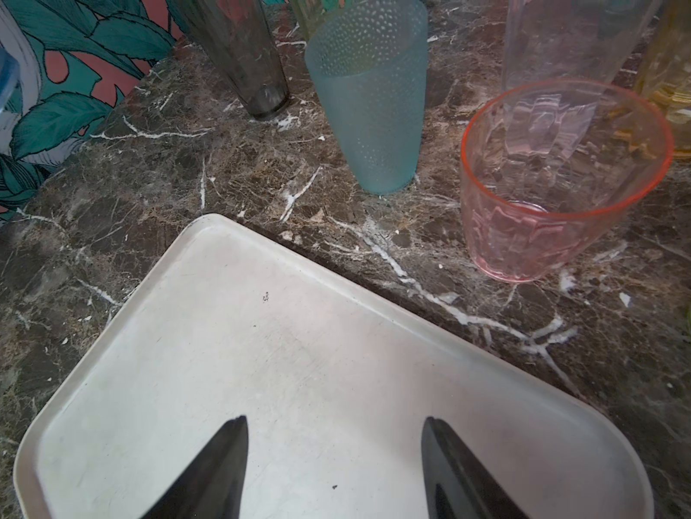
> Estimate how far the spot at pixel column 566, row 148 lies from the spot at pixel column 13, row 153 in the physical scene. Use centimeters.
76.0 cm
> Give the pixel coordinates of a cream tray. (Use 'not visible' if it's out of view.)
column 235, row 359
